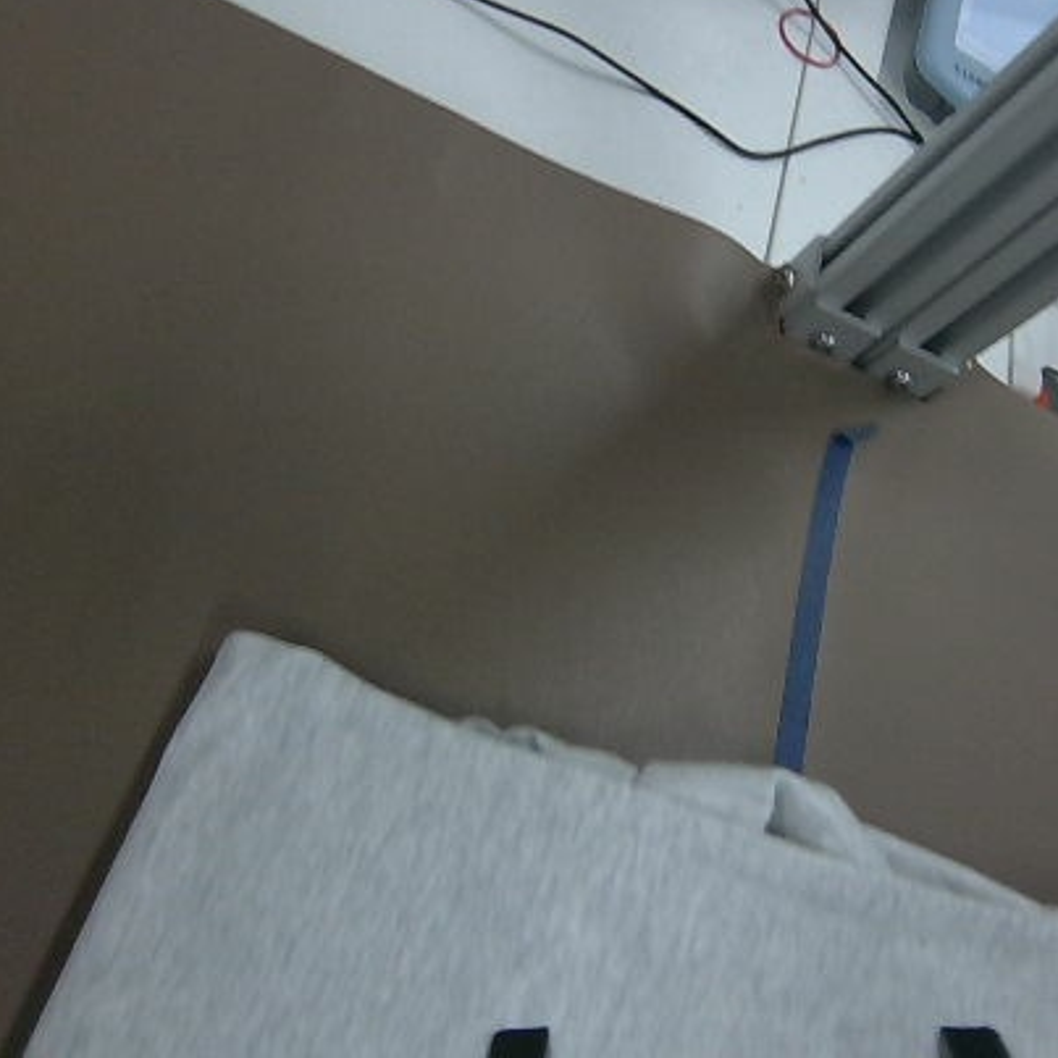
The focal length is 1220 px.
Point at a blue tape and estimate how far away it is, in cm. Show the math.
Position in the image: (836, 460)
Opposite edges: (782, 765), (849, 431)
Span in pixels = sqrt((849 - 782)**2 + (765 - 431)**2) = 341 px
Actual span ~ 10.9 cm
Distance = focal length * actual span / span in pixels = 1220 * 10.9 / 341 = 39.0 cm
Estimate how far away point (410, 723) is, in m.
0.307
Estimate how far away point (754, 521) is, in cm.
37.4
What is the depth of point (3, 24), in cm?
29.8
